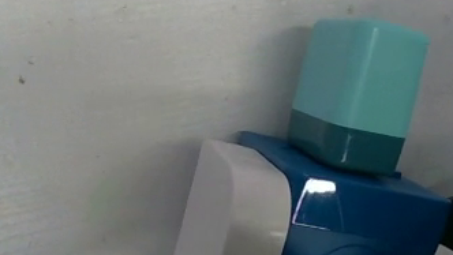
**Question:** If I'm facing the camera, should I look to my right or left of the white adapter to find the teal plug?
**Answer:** Left.

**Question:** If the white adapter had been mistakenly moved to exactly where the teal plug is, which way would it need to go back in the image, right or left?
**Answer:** Left.

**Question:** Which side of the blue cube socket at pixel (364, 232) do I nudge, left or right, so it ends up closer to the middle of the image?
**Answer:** Right.

